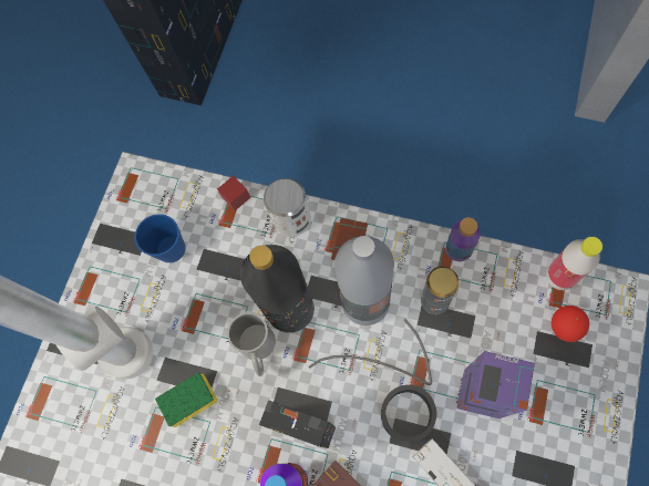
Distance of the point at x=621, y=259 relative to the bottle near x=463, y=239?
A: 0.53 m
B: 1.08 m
B
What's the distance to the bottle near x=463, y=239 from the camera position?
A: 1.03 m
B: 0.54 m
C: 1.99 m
A
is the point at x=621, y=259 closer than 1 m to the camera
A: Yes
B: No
B
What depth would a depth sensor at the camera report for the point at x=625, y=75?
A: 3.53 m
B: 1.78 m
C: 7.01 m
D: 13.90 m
B
